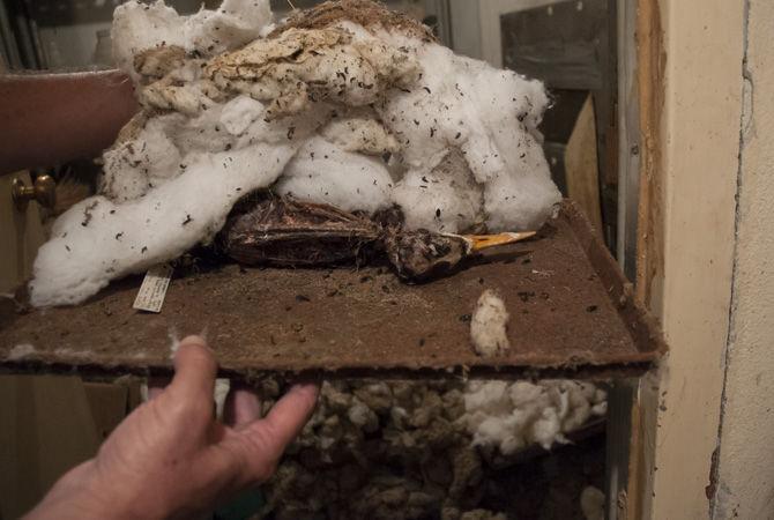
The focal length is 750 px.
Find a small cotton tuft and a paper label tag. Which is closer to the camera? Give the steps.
Small cotton tuft: pixel (490, 326), depth ≈ 45.8 cm
Paper label tag: pixel (154, 289), depth ≈ 55.0 cm
Depths: 45.8 < 55.0
Closer to the camera: small cotton tuft
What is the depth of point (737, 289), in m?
0.538
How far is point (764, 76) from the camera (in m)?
0.505
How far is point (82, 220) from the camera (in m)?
0.561
